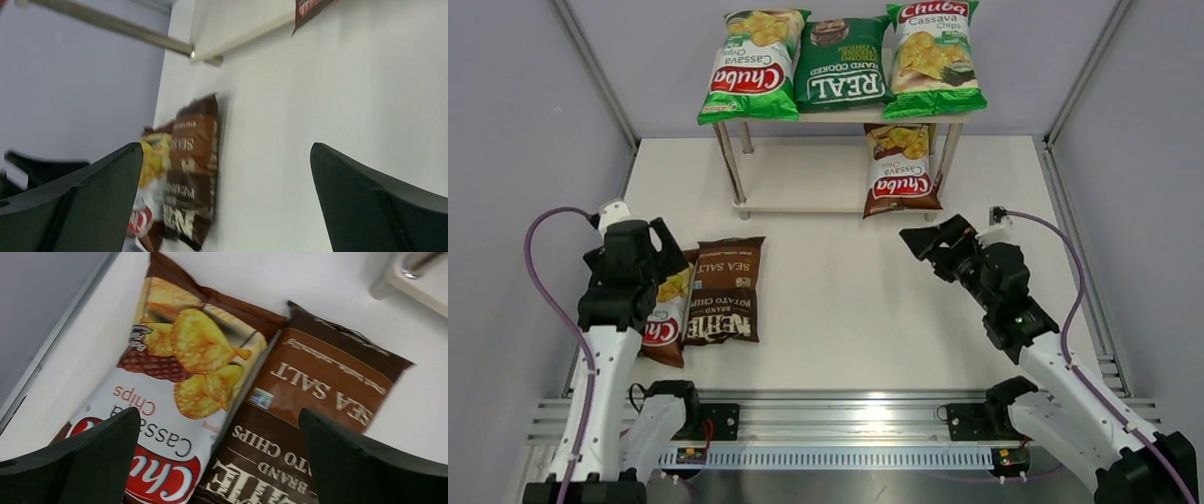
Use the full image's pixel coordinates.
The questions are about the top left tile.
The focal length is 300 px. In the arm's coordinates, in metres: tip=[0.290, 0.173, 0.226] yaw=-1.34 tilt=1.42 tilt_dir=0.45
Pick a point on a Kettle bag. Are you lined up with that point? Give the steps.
Kettle bag: pixel (191, 175)
Going straight down, the gripper lands at: (426, 188)
Gap right in the image ≈ -0.331 m
Gap up in the image ≈ 0.066 m
Image right, in the arm's axes = (cos(yaw), sin(yaw)) = (cos(-1.34), sin(-1.34)) = (0.229, -0.973)
Image up, in the arm's axes = (-sin(yaw), cos(yaw)) = (0.973, 0.229)
Move = gap right * image right + gap up * image up = -0.331 * (0.229, -0.973) + 0.066 * (0.973, 0.229) = (-0.012, 0.337) m
New position = tip + move = (0.290, 0.173) + (-0.012, 0.337) = (0.278, 0.510) m
Distance to move = sqrt((-0.012)^2 + 0.337^2) = 0.337 m
Lined up (within 0.02 m)? 0.337 >= 0.02, so no
